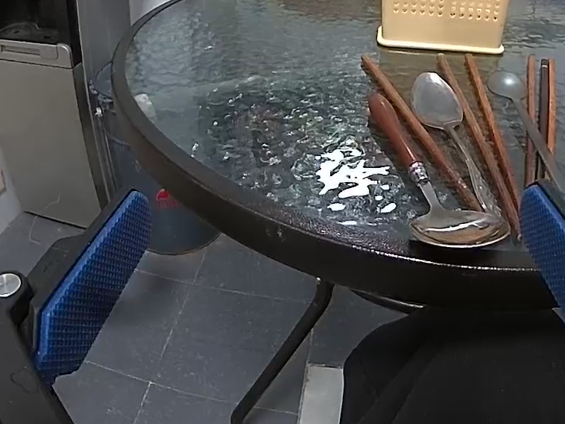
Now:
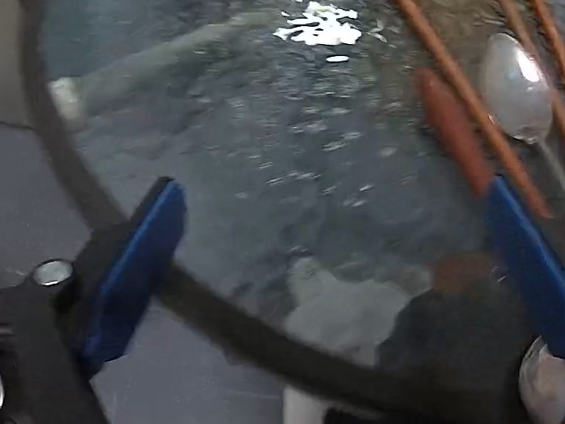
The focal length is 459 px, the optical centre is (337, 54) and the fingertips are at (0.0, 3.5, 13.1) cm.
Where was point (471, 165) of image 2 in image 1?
[403, 148]
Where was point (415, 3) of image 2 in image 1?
[379, 68]
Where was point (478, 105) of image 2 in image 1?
[409, 112]
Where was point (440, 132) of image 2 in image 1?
[384, 132]
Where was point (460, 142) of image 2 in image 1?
[396, 134]
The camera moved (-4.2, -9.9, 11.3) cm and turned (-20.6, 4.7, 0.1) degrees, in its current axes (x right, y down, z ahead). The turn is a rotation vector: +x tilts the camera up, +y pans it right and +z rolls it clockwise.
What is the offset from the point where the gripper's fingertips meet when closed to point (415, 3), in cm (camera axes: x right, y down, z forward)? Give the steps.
Same point in image 1: (379, 68)
Lens distortion: small
Corrected for the turn = (379, 68) rotated by (20.6, -4.7, -0.1) degrees = (342, -103)
Disparity in y = -103 - 3 = -106 px
Pixels from centre = -103 - 54 = -157 px
Depth = (focal length · move down - pixels from centre · move ahead) / disparity = (459 · (-9.9) - (-157) · 11.3) / (-106) = (-4544.1 - (-1774.1)) / (-106) = -2770 / (-106) = 26.1 cm
Right of the camera = (x - centre x) · depth / focal length = (415 - 337) · 26.1 / 459 = 4.4 cm
Down from the camera = (y - centre y) · depth / focal length = (3 - 54) · 26.1 / 459 = -2.9 cm
From the fingertips = (right, down, depth) - fingertips = (4.4, -2.9, 26.1) - (0.0, 3.5, 13.1) = (4.4, -6.4, 13.0) cm
Between the fingers? no
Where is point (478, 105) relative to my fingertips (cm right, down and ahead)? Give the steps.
Same point in image 1: (409, 112)
Lens distortion: small
Corrected for the turn = (409, 112) rotated by (20.6, -4.7, -0.1) degrees = (371, -55)
Disparity in y = -55 - 105 = -160 px
Pixels from centre = -55 - 54 = -109 px
Depth = (focal length · move down - pixels from centre · move ahead) / disparity = (459 · (-9.9) - (-109) · 11.3) / (-160) = (-4544.1 - (-1231.7)) / (-160) = -3312.4 / (-160) = 20.7 cm
Right of the camera ≈ 6.6 cm
Down from the camera ≈ 2.4 cm
From the fingertips = (right, down, depth) - fingertips = (6.6, 2.4, 20.7) - (0.0, 3.5, 13.1) = (6.6, -1.1, 7.6) cm
Between the fingers? no
